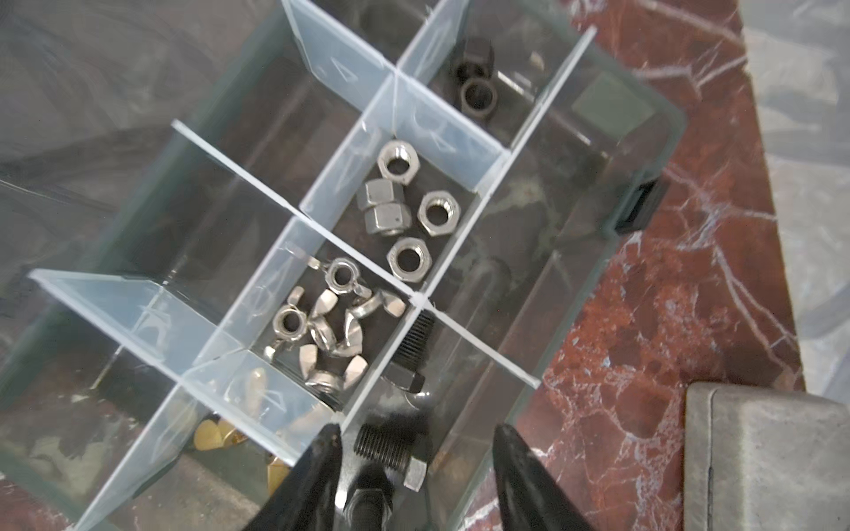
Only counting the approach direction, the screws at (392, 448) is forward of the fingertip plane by 4.4 centimetres.
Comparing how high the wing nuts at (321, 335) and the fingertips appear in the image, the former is higher.
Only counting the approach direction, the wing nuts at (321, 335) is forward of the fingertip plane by 7.0 centimetres.
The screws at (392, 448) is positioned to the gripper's left.
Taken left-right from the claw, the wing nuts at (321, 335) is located 4.9 centimetres left.
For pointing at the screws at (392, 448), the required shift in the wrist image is down.
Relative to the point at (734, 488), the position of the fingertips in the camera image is higher.
